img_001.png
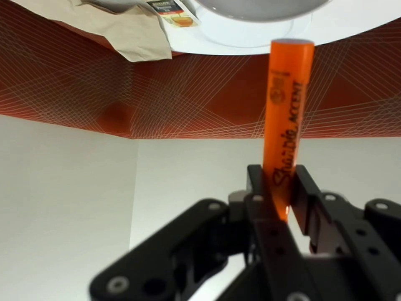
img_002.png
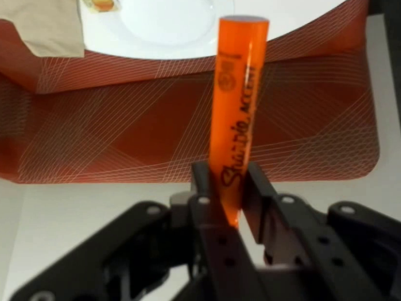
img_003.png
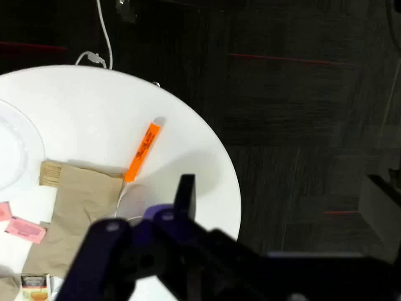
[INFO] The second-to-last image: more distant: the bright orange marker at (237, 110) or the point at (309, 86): the point at (309, 86)
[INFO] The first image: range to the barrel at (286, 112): 13.7 centimetres
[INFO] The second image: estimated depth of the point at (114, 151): 129.6 centimetres
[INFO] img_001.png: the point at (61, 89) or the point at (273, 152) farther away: the point at (61, 89)
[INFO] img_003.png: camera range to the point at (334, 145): 153.7 centimetres
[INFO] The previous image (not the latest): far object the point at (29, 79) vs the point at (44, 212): the point at (44, 212)
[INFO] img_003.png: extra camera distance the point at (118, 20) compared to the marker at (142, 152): 62.4 centimetres
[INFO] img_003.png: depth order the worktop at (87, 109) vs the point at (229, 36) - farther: the point at (229, 36)
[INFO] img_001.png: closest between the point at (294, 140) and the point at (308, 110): the point at (294, 140)
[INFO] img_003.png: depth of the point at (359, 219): 172.5 centimetres
